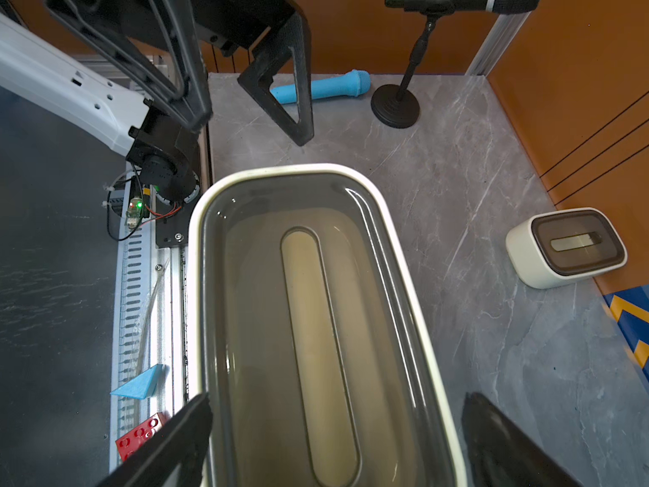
The dark lid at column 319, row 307 — left of the gripper or not?
yep
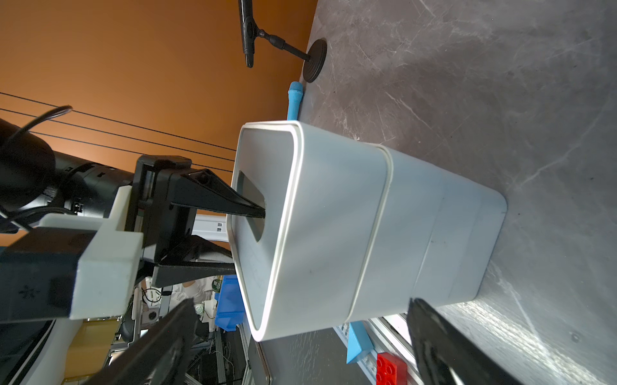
The top box at column 334, row 226 — left of the gripper or not?
nope
